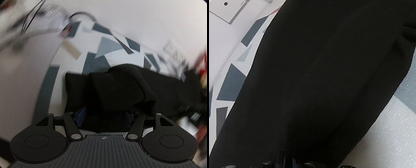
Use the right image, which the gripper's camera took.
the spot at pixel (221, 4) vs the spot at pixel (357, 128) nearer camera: The spot at pixel (357, 128)
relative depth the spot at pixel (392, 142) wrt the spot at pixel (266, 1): -24cm
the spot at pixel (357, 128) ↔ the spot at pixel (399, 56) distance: 7cm
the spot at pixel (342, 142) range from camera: 13cm
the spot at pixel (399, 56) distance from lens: 13cm
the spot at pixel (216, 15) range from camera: 31cm
